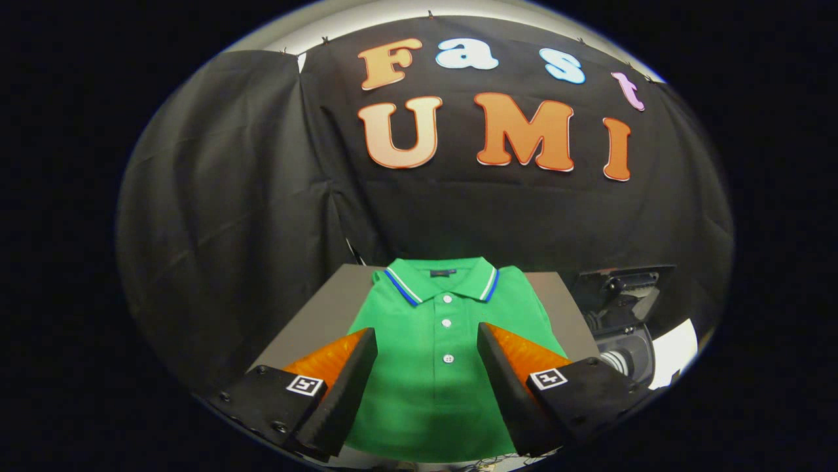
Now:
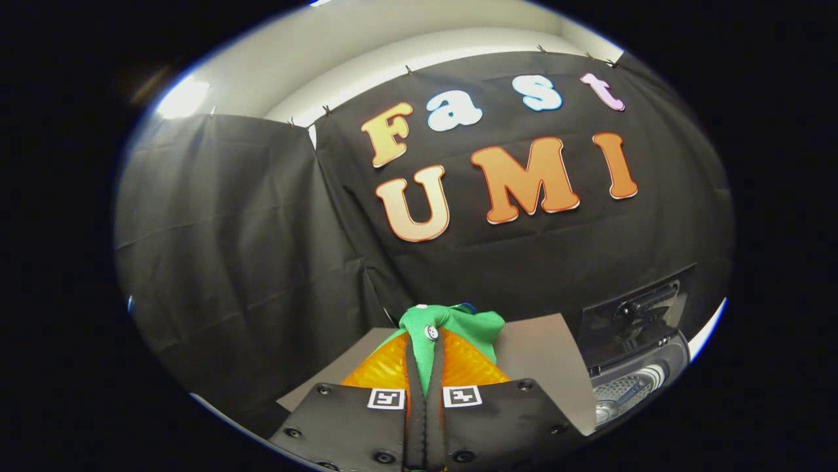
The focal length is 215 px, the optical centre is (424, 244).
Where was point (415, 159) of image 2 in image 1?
[411, 88]
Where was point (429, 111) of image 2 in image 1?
[440, 50]
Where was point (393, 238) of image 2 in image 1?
[367, 163]
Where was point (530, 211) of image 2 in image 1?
[523, 161]
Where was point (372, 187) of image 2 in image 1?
[355, 109]
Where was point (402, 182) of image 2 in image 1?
[391, 106]
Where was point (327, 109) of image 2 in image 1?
[326, 39]
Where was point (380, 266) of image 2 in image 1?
[347, 191]
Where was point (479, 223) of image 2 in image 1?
[467, 161]
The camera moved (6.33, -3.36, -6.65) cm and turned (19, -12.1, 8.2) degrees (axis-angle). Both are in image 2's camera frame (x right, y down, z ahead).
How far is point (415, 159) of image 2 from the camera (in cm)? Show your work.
Match in image 1: (411, 88)
Lens distortion: too large to triangulate
Depth by eye ≈ 89.6 cm
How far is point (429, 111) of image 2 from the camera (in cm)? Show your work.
Match in image 1: (440, 50)
Lens distortion: too large to triangulate
Depth by eye ≈ 82.5 cm
